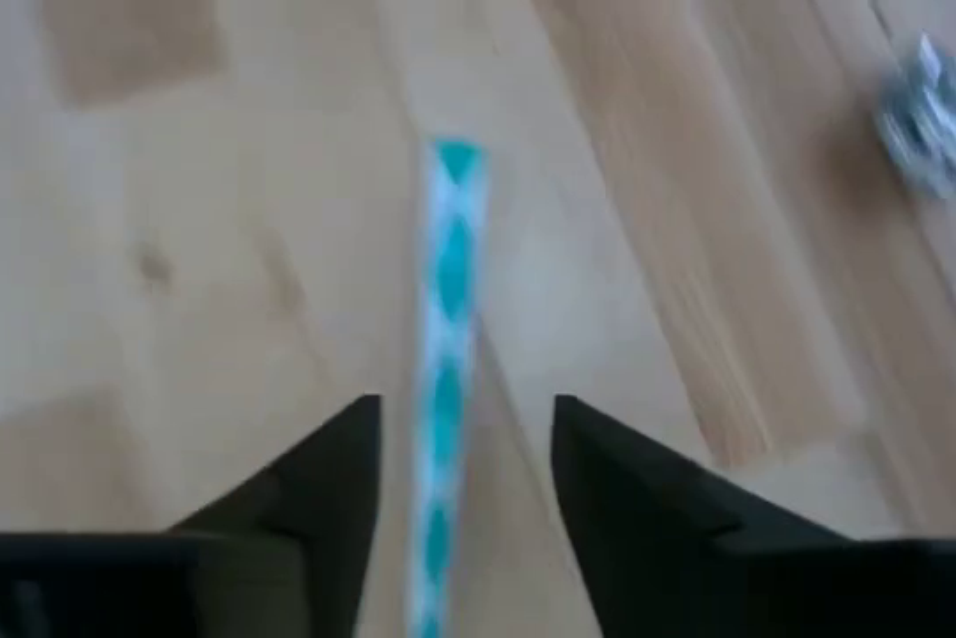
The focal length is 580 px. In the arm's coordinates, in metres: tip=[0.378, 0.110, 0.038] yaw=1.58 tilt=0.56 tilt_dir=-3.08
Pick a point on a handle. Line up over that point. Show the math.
Handle: at (445, 337)
Where the gripper would land: (464, 421)
Offset right in the image: about -0.005 m
Offset up in the image: about 0.021 m
Image right, in the arm's axes = (cos(yaw), sin(yaw)) = (cos(1.58), sin(1.58)) = (-0.009, 1.000)
Image up, in the arm's axes = (-sin(yaw), cos(yaw)) = (-1.000, -0.009)
Move = offset right * image right + offset up * image up = -0.005 * (-0.009, 1.000) + 0.021 * (-1.000, -0.009) = (-0.021, -0.005) m
New position = tip + move = (0.378, 0.110) + (-0.021, -0.005) = (0.357, 0.105) m
Length of the move = sqrt((-0.021)^2 + (-0.005)^2) = 0.022 m
Lined up to begin with (within 0.02 m)? 0.022 >= 0.02, so no
